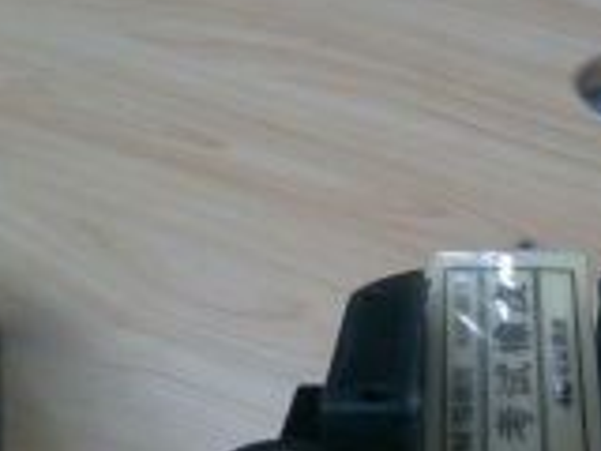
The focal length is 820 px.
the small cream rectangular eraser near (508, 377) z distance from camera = 97 millimeters
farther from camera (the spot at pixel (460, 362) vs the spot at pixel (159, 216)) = The spot at pixel (159, 216)
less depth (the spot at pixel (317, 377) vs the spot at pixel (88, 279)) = The spot at pixel (317, 377)
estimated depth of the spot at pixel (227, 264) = 298 millimeters
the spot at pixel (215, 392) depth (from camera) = 261 millimeters
